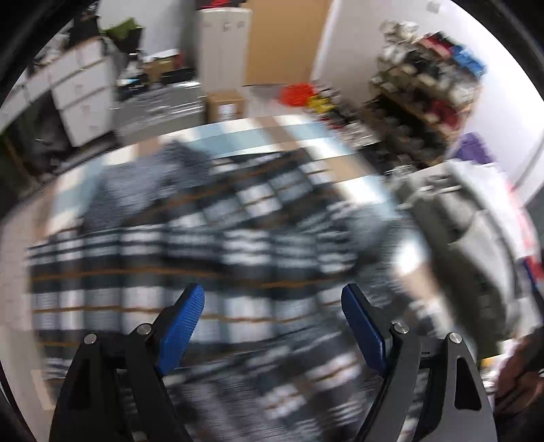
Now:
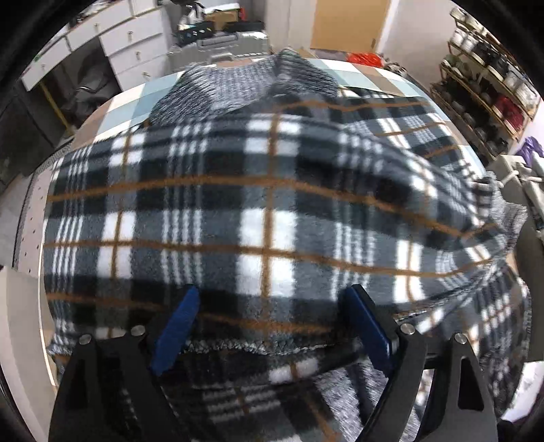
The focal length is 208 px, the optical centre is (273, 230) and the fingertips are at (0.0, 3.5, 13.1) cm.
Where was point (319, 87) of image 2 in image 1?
[195, 171]
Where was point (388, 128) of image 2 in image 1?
[254, 196]
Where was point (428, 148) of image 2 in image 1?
[300, 203]
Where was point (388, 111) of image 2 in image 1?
[254, 179]
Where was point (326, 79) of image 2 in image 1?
[201, 162]
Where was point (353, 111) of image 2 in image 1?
[220, 191]
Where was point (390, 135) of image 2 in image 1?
[257, 202]
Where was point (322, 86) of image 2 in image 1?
[197, 171]
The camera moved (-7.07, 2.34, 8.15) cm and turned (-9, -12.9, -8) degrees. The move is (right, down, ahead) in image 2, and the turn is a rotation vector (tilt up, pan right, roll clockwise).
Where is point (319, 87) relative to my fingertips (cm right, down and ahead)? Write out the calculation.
In image 1: (195, 171)
Lens distortion: too large to triangulate
Depth ≈ 20.5 cm
Right of the camera ≈ 5.5 cm
Down from the camera ≈ -17.5 cm
From the fingertips = (right, down, depth) − fingertips = (5.5, -17.5, 20.5) − (0.0, 3.5, 13.1) = (5.5, -21.0, 7.4) cm
If I closed now, would that point be between the fingertips? no
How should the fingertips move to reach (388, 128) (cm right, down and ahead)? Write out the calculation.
In image 1: (254, 196)
Lens distortion: too large to triangulate
Depth ≈ 19.6 cm
Right of the camera ≈ 13.5 cm
Down from the camera ≈ -12.0 cm
From the fingertips = (right, down, depth) − fingertips = (13.5, -12.0, 19.6) − (0.0, 3.5, 13.1) = (13.5, -15.5, 6.5) cm
If I closed now, would that point be between the fingertips? no
